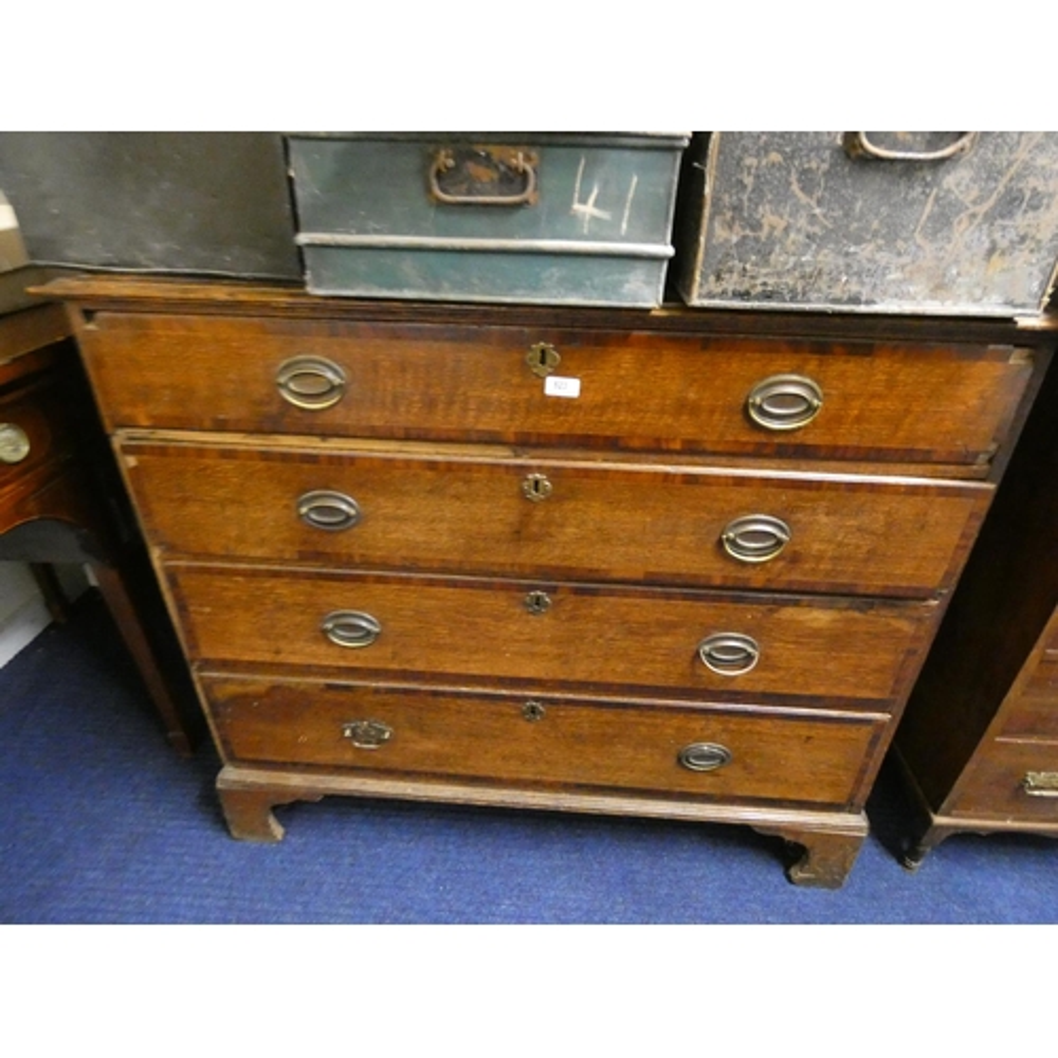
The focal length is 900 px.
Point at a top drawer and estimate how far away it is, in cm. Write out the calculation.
Pixel: (553, 390)
Edge pixels: (89, 365), (1016, 403)
Span in pixels = √((1016 − 89)² + (403 − 365)²) = 928 px
Real span ≈ 99.1 cm
Distance from the camera = focal length × real span / span in pixels = 900 × 99.1 / 928 = 96.1 cm
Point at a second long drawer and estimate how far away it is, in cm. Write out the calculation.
Pixel: (553, 515)
Edge pixels: (134, 489), (965, 540)
Span in pixels = √((965 − 134)² + (540 − 489)²) = 833 px
Real span ≈ 96.1 cm
Distance from the camera = focal length × real span / span in pixels = 900 × 96.1 / 833 = 103.8 cm
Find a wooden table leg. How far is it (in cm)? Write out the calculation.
Pixel: (142, 654)
Edge pixels: (102, 566), (187, 754)
Span in pixels = √((187 − 102)² + (754 − 566)²) = 206 px
Real span ≈ 32.1 cm
Distance from the camera = focal length × real span / span in pixels = 900 × 32.1 / 206 = 140.2 cm
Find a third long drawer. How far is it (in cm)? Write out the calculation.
Pixel: (553, 633)
Edge pixels: (178, 608), (915, 659)
Span in pixels = √((915 − 178)² + (659 − 608)²) = 739 px
Real span ≈ 92.9 cm
Distance from the camera = focal length × real span / span in pixels = 900 × 92.9 / 739 = 113.1 cm
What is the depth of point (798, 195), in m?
0.850
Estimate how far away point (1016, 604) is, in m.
1.152
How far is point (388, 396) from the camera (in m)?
0.980
